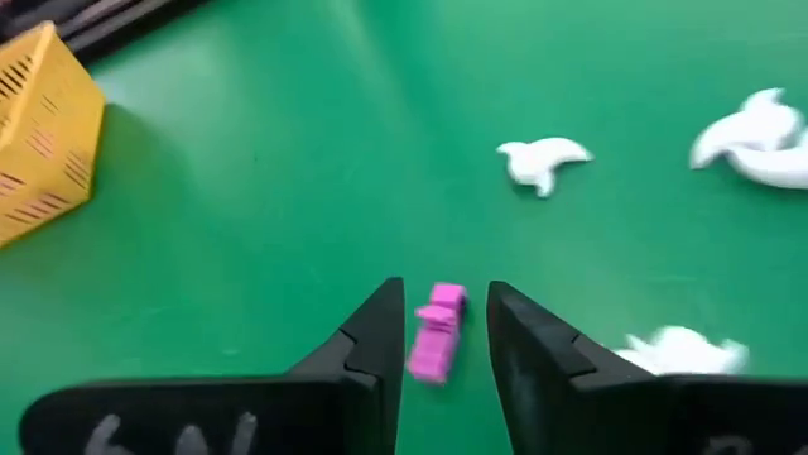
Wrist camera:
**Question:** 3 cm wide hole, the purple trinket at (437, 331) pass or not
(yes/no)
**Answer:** Yes

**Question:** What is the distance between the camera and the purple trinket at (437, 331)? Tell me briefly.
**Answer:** Estimated at 13.8 cm.

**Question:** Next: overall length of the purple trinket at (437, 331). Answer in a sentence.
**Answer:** I'd put the purple trinket at (437, 331) at 3.4 cm.

